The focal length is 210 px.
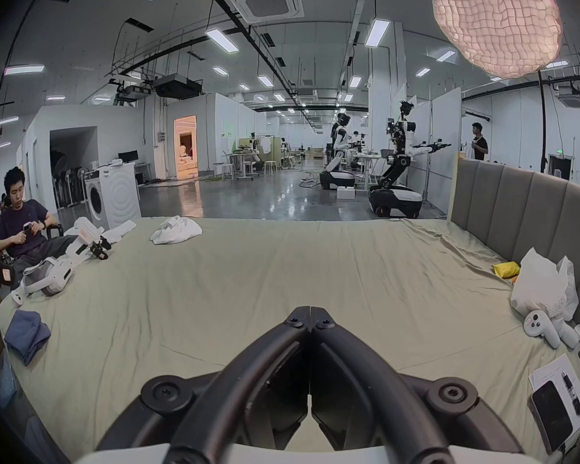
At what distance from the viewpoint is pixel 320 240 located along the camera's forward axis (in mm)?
785

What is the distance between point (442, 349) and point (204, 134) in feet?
24.802

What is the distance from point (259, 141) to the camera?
20.789 ft

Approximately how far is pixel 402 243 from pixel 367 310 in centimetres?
40.7

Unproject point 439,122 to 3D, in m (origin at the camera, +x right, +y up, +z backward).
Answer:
(2.125, 1.564, -2.163)

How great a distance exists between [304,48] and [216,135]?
4.041 meters

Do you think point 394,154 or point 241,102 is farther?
point 241,102

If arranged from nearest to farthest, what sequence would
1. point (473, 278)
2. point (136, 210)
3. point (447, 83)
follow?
point (473, 278) < point (136, 210) < point (447, 83)

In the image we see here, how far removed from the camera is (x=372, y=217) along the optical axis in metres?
2.443

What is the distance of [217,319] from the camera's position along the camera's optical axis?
422 millimetres

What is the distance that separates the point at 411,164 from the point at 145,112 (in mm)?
8169

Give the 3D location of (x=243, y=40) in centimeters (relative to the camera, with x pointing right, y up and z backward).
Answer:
(-152.3, 532.8, -411.0)

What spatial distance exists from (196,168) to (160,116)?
2435 millimetres

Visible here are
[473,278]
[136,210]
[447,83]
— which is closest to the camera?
[473,278]

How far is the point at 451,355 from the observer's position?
26.6 cm

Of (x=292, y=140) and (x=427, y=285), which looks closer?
(x=427, y=285)

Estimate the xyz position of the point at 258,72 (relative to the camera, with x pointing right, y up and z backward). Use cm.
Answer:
(-122.3, 533.2, -563.2)

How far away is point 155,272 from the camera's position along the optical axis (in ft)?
1.919

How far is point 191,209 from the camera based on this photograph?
10.949ft

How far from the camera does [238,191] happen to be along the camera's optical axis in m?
4.315

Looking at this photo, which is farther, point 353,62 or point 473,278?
point 353,62

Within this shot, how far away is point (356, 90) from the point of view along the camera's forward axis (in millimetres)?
5592

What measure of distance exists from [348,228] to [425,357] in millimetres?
657
